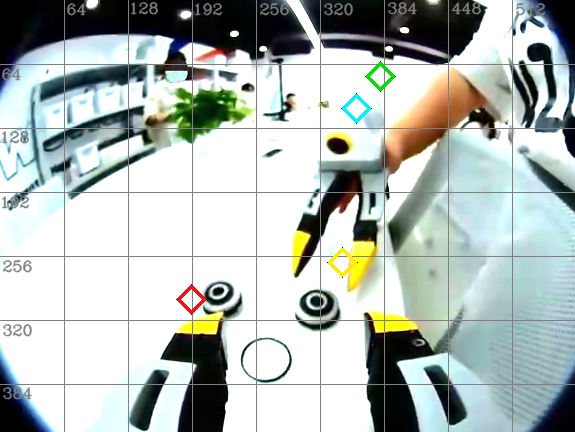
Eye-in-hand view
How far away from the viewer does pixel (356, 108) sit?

17.8 centimeters.

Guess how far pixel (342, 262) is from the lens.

24.4 centimeters.

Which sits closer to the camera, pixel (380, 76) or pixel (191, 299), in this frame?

Pixel (191, 299).

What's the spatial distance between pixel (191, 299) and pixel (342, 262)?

18.5 centimeters.

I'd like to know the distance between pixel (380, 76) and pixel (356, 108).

507.3 centimeters.

